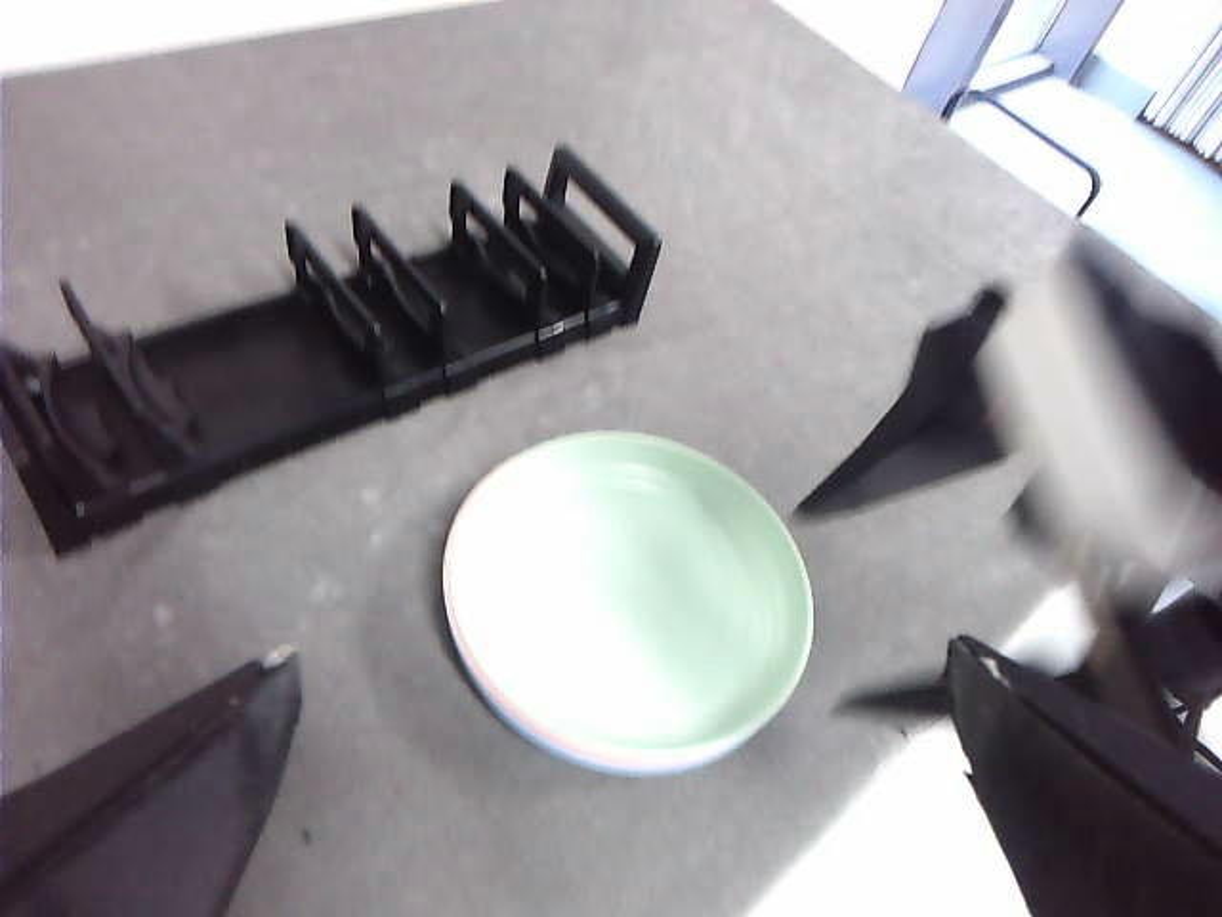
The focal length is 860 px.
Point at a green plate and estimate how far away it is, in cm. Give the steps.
Location: (627, 591)
Opposite edges: (443, 603), (812, 603)
Size in the image = 812 - 443 = 369 px
Physical size ≈ 21.4 cm
Distance = focal length * physical size / size in the image = 860 * 21.4 / 369 = 49.9 cm
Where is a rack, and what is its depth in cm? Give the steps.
Location: (344, 344)
Opposite edges: (285, 224), (366, 424)
Size in the image = sqrt((366 - 285)^2 + (424 - 224)^2) = 216 px
Physical size ≈ 13.4 cm
Distance = focal length * physical size / size in the image = 860 * 13.4 / 216 = 53.4 cm
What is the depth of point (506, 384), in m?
0.60
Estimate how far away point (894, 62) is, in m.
1.68
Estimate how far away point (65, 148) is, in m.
0.64
